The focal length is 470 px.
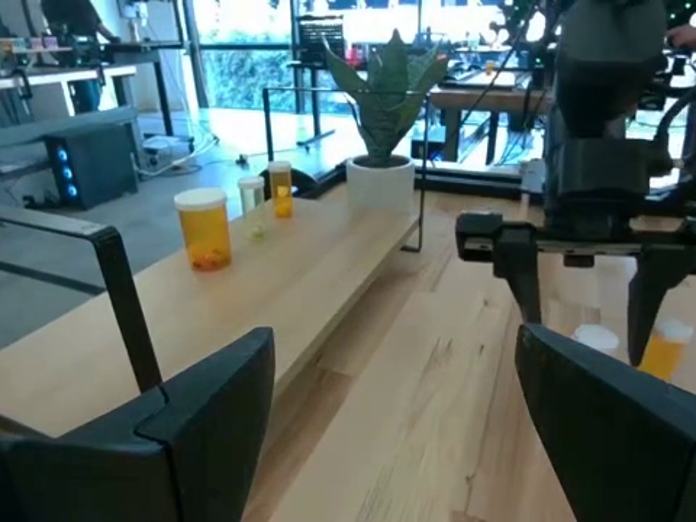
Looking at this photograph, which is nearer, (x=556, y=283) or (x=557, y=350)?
(x=557, y=350)

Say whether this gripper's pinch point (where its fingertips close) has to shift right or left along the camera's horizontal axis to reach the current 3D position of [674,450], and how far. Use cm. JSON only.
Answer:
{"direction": "right", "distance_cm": 3.1}

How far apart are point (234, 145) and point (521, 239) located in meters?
4.414

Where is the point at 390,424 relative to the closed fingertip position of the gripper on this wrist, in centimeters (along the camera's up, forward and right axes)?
(-9.1, 21.0, 1.8)

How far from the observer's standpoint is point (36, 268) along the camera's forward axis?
2.355 metres

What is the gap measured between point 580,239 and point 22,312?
2.272 m

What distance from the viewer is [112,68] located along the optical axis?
11.194ft

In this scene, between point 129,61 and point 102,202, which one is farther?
point 129,61

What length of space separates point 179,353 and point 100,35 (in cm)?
405.0

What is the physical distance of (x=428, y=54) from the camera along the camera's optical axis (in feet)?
1.982

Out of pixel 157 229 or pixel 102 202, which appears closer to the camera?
pixel 157 229

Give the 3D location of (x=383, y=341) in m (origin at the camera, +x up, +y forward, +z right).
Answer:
(-0.070, 0.406, 0.031)

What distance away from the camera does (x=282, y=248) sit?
0.470 meters

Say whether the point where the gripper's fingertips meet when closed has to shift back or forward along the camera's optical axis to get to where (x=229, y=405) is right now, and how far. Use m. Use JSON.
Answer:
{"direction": "back", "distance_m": 0.033}

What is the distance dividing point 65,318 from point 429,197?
1.763 feet

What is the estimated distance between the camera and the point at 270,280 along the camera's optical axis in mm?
413

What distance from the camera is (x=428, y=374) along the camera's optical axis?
0.365m

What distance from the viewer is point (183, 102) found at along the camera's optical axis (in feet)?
14.647

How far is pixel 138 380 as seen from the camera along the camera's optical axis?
0.193m

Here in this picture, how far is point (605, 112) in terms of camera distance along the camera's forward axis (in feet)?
1.008

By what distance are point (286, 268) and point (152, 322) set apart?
125 mm

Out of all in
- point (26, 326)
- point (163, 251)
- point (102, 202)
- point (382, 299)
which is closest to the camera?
point (382, 299)

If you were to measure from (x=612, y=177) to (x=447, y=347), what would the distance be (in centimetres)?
18.3

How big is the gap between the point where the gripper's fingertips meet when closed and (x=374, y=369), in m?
0.271

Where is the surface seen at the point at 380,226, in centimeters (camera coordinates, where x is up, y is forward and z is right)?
(3.7, 51.6, 3.6)

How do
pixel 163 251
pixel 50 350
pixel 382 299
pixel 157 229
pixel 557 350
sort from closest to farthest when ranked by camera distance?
pixel 557 350 → pixel 50 350 → pixel 382 299 → pixel 163 251 → pixel 157 229

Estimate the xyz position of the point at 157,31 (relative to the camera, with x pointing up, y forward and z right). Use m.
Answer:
(1.858, 3.801, -1.541)
